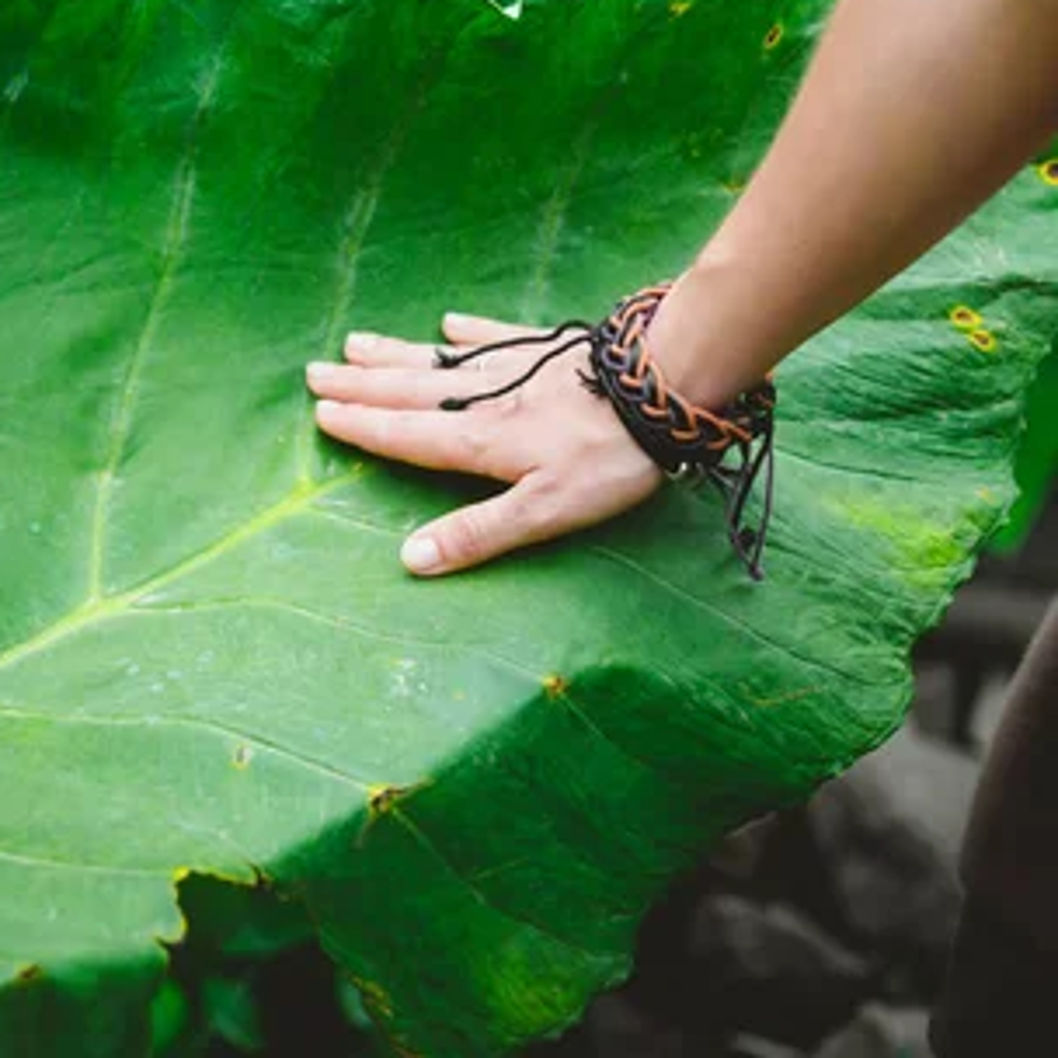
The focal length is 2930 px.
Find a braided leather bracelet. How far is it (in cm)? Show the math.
Location: (659, 412)
Opposite edges: (436, 349), (770, 485)
Size in pixels = √((770 − 436)² + (485 − 349)²) = 361 px
Actual size ≈ 15.0 cm
Distance = focal length × actual size / size in pixels = 2930 × 15.0 / 361 = 121.7 cm
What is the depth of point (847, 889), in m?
1.999
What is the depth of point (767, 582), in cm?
124.6
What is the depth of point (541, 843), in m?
1.188
